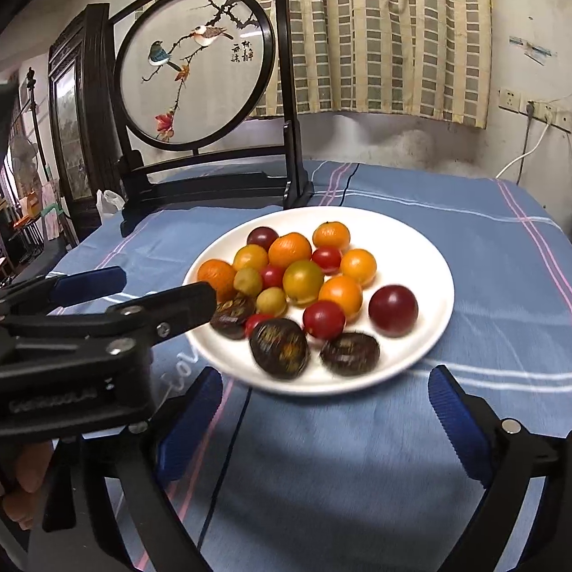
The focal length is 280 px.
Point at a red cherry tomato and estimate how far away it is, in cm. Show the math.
Pixel: (323, 320)
Edges: (302, 320), (345, 320)
Apparent size = 345 − 302 = 43 px
Physical size ≈ 3.0 cm
Depth = focal length × physical size ÷ apparent size = 280 × 3.0 ÷ 43 = 19.5 cm
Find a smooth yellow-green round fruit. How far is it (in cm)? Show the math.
Pixel: (303, 280)
Edges: (303, 260), (303, 305)
Apparent size = 305 − 260 = 45 px
Physical size ≈ 4.0 cm
Depth = focal length × physical size ÷ apparent size = 280 × 4.0 ÷ 45 = 24.9 cm
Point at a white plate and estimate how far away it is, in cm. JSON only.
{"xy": [408, 259], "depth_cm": 28.6}
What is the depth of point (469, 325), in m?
0.23
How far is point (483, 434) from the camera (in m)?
0.07
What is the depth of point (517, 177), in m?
0.81
